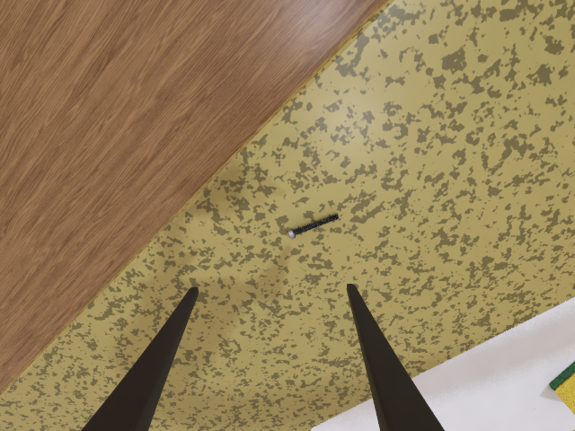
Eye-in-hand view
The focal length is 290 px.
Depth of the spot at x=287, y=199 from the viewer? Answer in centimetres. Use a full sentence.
From where the picture was taken, the spot at x=287, y=199 is about 20.7 centimetres away.
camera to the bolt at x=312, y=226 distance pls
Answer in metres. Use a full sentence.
Relative to the camera, the bolt at x=312, y=226 sits at a depth of 0.211 metres.
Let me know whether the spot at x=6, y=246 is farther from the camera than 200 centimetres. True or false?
false
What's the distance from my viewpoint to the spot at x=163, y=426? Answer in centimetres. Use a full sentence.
The distance from the camera to the spot at x=163, y=426 is 31.8 centimetres.
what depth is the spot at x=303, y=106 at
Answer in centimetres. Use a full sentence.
The spot at x=303, y=106 sits 18.0 centimetres from the camera.
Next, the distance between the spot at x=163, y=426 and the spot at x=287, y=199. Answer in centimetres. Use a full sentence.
Measured point to point, the spot at x=163, y=426 and the spot at x=287, y=199 are 29.7 centimetres apart.
